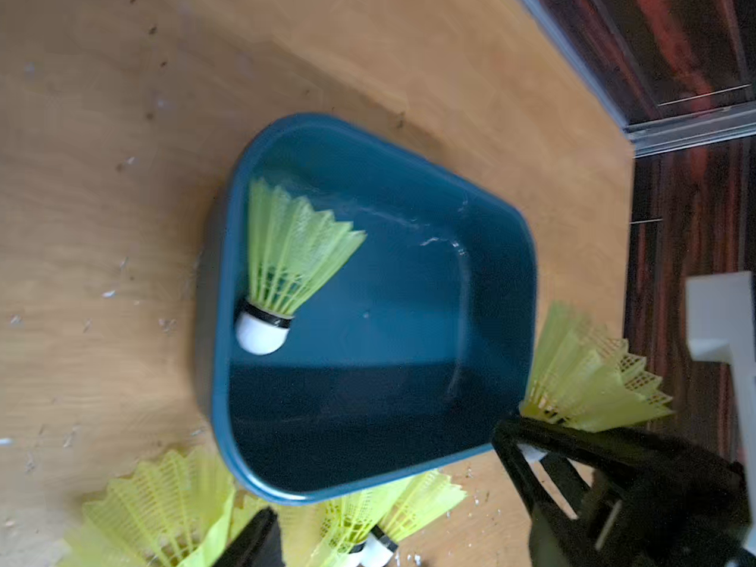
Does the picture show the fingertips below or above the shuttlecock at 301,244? below
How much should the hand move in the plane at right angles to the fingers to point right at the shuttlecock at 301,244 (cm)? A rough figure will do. 5 to the left, then 2 up
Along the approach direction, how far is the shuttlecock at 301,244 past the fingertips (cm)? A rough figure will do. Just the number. 12
